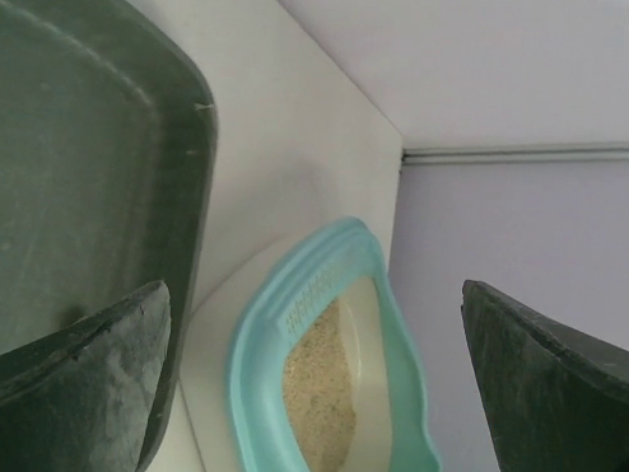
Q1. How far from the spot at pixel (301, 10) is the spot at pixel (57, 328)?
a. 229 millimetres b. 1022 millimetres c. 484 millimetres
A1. c.

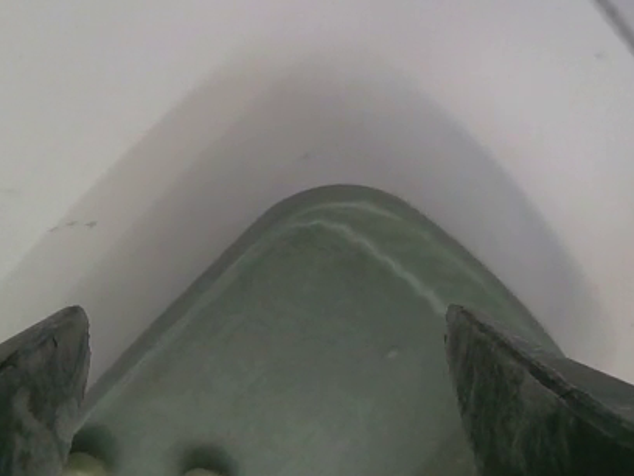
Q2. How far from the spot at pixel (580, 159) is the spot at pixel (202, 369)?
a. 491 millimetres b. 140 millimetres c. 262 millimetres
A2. c.

